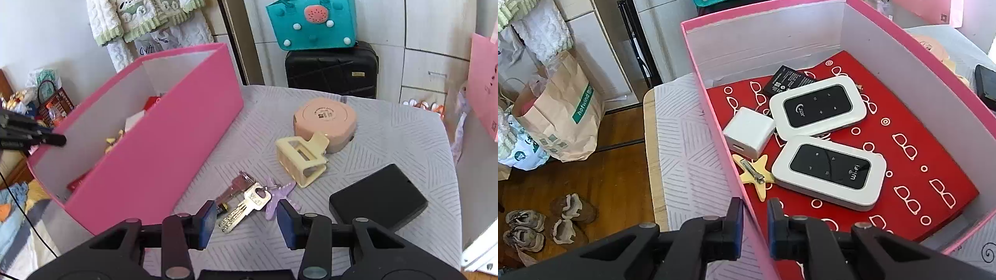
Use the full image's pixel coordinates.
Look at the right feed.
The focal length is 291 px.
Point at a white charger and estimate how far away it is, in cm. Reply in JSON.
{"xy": [749, 132], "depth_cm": 28.2}
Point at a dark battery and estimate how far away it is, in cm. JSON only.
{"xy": [785, 80], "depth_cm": 34.0}
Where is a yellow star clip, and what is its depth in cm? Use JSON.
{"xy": [754, 171], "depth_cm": 25.9}
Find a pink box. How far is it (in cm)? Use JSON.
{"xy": [924, 52], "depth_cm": 23.3}
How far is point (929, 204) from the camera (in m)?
0.219
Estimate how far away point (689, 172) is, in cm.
28.7
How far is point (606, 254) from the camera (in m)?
0.073
